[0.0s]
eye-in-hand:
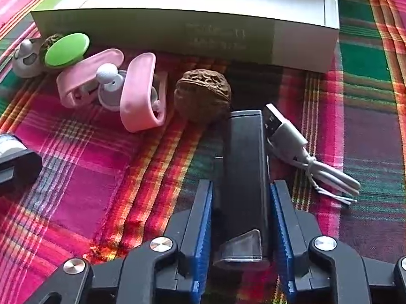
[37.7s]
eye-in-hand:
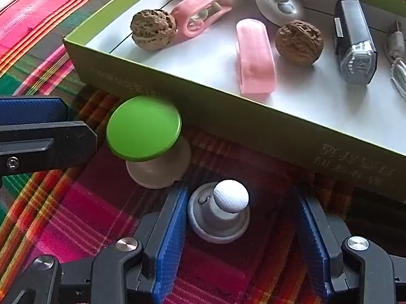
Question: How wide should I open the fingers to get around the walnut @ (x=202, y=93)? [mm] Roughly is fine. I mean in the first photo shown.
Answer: 29 mm.

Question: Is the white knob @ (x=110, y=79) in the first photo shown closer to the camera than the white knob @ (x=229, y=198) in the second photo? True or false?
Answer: False.

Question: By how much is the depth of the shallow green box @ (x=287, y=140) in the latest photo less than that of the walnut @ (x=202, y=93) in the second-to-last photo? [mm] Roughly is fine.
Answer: 22 mm.

